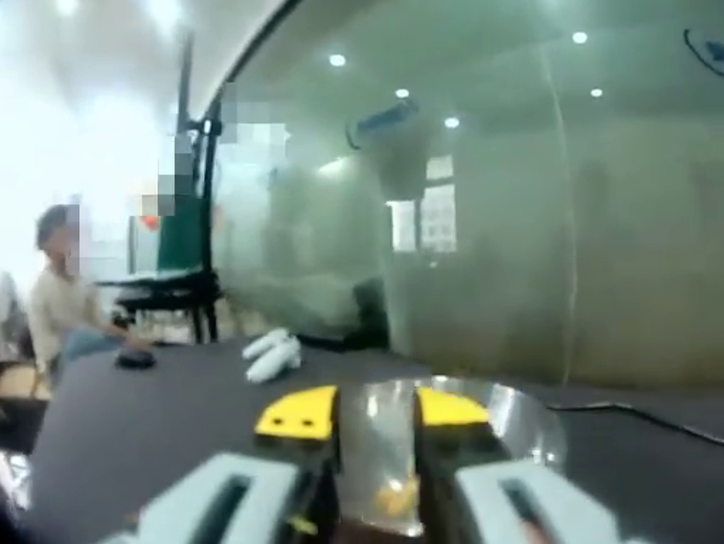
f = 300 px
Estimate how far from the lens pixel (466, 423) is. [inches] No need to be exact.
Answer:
3
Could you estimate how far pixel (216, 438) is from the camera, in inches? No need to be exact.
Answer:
12
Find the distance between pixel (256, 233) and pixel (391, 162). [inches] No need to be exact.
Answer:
34
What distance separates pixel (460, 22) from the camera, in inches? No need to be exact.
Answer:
17
